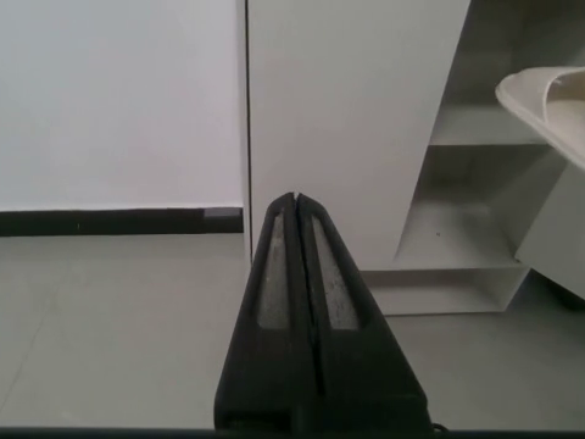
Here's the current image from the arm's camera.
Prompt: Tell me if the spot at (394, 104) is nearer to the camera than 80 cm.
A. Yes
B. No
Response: A

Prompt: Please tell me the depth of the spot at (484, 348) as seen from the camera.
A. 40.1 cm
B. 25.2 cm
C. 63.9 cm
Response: C

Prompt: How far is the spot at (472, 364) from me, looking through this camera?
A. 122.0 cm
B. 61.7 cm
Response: B

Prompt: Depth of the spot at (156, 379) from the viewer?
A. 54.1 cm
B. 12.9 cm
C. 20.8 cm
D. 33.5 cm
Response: A

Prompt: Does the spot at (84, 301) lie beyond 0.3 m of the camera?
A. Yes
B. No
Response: A

